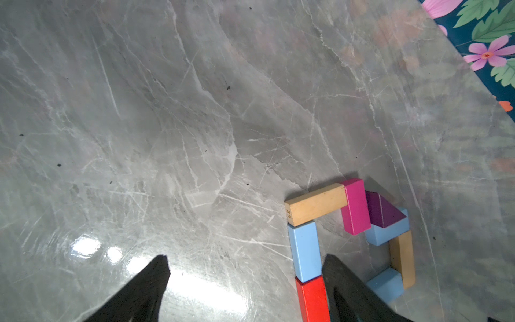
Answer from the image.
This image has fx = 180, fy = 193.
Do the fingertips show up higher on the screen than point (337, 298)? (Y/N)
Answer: Y.
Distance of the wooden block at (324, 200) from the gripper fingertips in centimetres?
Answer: 14.5
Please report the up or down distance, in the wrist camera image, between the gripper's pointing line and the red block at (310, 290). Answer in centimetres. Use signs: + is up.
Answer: -12.9
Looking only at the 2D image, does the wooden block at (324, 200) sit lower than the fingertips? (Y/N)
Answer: N.
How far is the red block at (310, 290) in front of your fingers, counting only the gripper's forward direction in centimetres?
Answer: 6.0
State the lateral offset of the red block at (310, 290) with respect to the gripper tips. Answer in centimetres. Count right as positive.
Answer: 6.9
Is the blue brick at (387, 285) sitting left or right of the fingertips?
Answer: right
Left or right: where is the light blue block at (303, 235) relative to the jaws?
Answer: right
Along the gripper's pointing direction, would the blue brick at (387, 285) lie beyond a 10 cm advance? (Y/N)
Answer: N.
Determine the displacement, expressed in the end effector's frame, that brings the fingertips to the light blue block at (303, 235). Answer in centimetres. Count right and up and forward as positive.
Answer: [6.0, -7.3, 8.3]
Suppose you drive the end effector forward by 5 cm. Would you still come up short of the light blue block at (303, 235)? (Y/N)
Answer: Y.
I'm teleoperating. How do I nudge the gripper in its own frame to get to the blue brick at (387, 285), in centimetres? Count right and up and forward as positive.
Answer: [18.4, -16.0, 8.3]
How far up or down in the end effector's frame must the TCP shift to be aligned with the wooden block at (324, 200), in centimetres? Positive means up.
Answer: -4.5
